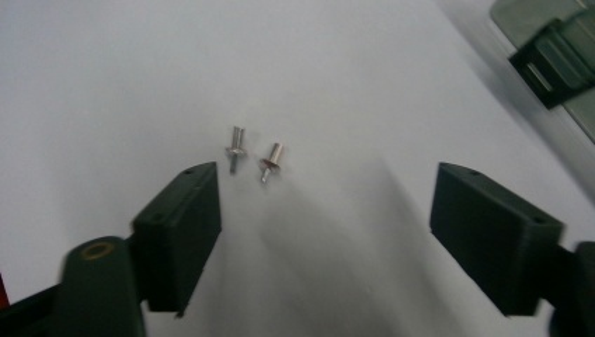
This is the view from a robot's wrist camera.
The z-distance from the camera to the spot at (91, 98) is 14 cm.
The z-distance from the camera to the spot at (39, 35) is 15 cm.
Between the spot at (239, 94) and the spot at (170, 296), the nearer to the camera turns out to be the spot at (170, 296).
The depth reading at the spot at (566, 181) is 12 cm.
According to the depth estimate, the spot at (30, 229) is 13 cm from the camera.
